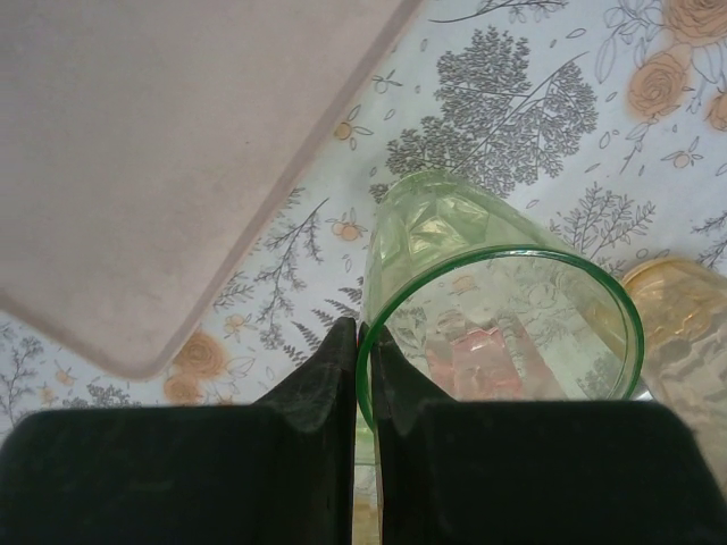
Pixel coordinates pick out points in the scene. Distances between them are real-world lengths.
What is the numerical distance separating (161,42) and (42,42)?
0.07 m

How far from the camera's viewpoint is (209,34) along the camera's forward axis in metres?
0.23

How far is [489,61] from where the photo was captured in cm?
22.8

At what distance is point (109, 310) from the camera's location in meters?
0.32

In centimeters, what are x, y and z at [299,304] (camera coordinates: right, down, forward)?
(-4.1, 2.1, 30.4)

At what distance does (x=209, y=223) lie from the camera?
0.917 feet

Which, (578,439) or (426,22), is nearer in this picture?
(578,439)

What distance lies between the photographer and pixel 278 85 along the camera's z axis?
240mm

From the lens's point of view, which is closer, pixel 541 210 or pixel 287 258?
pixel 541 210

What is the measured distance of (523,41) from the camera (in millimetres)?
223

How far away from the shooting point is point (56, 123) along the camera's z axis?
260 millimetres

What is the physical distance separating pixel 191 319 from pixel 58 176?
12.2 centimetres

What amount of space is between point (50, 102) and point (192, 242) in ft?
0.36

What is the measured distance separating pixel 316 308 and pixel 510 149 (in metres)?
0.16

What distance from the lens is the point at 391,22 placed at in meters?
0.22

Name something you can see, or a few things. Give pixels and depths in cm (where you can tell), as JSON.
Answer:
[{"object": "tray", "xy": [170, 148], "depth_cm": 26.1}, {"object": "amber glass", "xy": [686, 328]}, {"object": "green glass", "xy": [500, 328]}]

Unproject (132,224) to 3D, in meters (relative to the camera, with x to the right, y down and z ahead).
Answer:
(-0.146, -0.032, 0.285)
